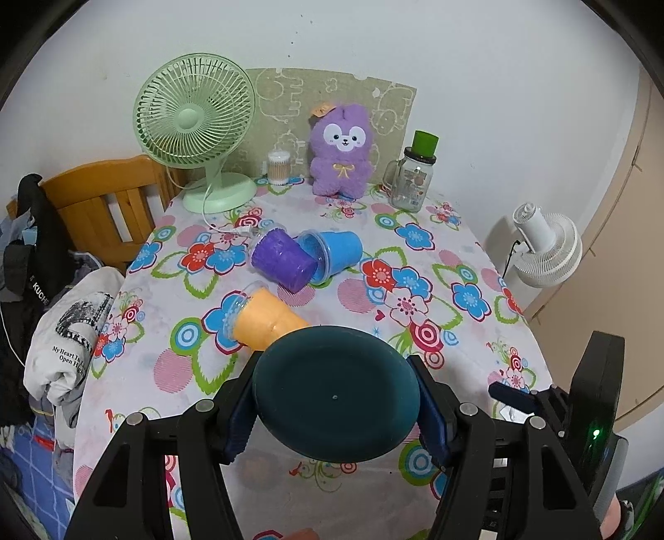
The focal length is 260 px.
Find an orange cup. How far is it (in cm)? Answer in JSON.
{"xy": [266, 320], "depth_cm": 24.7}
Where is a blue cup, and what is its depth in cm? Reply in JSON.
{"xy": [334, 254], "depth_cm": 33.4}
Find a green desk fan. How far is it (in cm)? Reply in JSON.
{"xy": [195, 125], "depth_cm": 29.2}
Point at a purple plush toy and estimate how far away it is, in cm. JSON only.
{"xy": [342, 154], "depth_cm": 48.0}
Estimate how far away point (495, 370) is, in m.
0.302
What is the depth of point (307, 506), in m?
0.179
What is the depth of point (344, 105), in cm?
46.4
